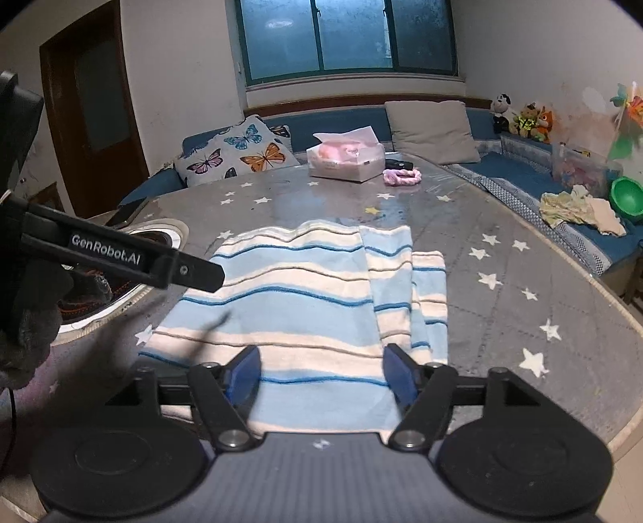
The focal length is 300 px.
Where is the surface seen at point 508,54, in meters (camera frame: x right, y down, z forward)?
(1.483, -1.767, 1.506)

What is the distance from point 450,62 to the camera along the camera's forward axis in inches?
87.60

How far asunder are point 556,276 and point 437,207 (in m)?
0.19

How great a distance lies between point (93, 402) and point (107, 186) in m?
2.54

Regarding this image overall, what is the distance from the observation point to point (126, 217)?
1.659 ft

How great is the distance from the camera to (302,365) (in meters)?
0.16

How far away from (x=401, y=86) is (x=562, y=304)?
2741 mm

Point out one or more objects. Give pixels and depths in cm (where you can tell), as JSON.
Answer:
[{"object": "brown wooden door", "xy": [93, 117], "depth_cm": 164.1}, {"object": "big round table", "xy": [502, 225], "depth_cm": 32.1}, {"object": "dark window", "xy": [349, 36]}]

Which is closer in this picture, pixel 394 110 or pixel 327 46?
pixel 394 110

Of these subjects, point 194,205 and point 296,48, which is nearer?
point 194,205

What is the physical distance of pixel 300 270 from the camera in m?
0.22

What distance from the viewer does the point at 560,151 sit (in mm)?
1204

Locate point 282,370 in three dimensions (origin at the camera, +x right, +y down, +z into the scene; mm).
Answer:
(-21, 51, 159)

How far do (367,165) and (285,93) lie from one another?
7.274ft

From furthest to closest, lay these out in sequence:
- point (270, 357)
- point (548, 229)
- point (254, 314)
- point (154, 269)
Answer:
point (548, 229) > point (254, 314) > point (270, 357) > point (154, 269)

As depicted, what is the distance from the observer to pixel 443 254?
28.1 cm

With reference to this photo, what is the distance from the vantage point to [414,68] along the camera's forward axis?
2269 millimetres

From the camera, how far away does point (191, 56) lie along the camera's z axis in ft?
4.82
